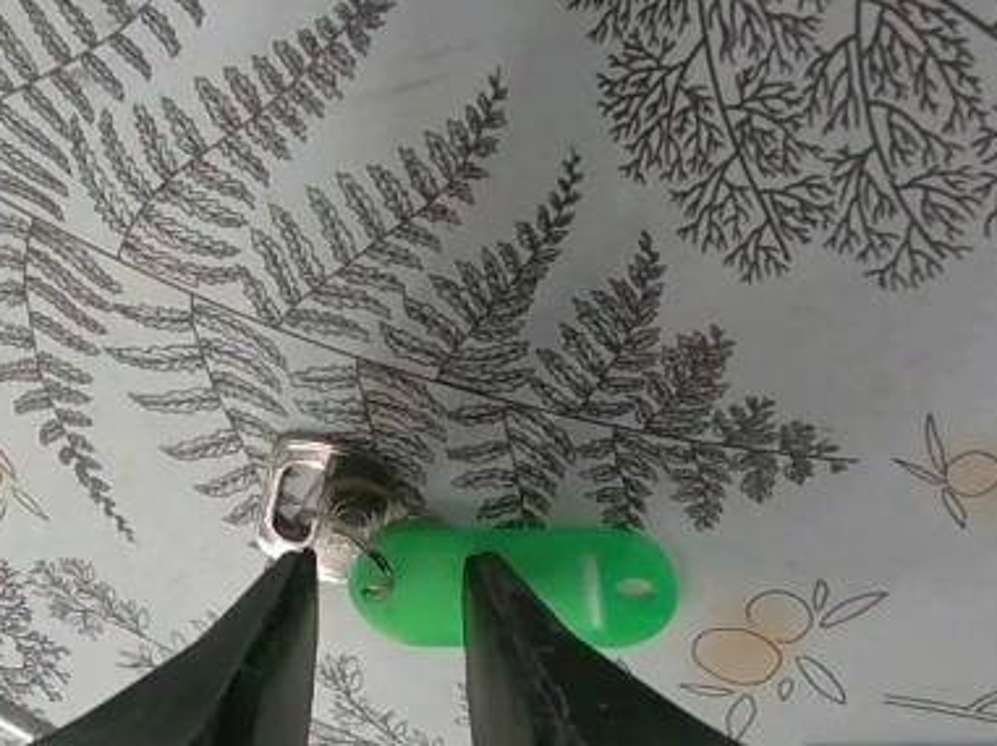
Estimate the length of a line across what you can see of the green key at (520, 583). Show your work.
Physical span ≈ 4.9 cm
Edges: (349, 581), (676, 585)
Span in the image = √((676 - 349)² + (585 - 581)²) = 327 px
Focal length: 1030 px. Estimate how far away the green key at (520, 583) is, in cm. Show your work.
Depth = focal length · physical span / span in the image = 1030 · 4.9 / 327 = 15.4 cm
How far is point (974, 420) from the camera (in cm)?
12.3
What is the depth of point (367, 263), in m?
0.133
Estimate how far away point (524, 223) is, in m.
0.124
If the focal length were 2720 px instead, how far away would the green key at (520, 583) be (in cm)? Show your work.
Depth = focal length · physical span / span in the image = 2720 · 4.9 / 327 = 40.8 cm
